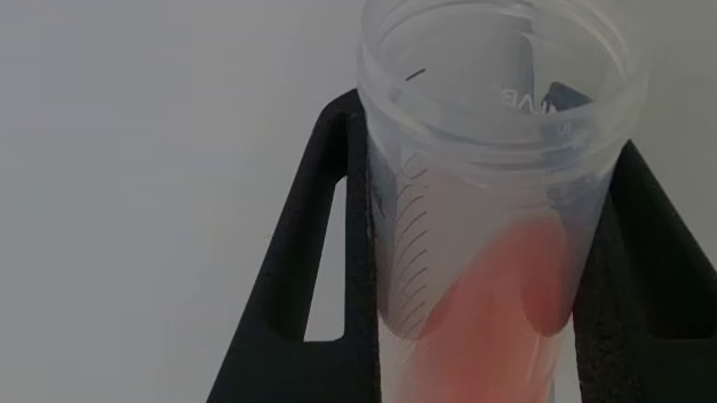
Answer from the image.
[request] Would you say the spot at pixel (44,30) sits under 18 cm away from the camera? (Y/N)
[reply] N
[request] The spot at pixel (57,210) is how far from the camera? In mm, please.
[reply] 296
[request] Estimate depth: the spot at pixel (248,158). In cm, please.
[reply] 32.7
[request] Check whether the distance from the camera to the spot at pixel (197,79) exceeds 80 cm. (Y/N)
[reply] N
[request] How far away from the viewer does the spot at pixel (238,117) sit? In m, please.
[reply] 0.328
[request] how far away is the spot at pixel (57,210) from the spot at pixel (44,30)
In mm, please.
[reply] 74
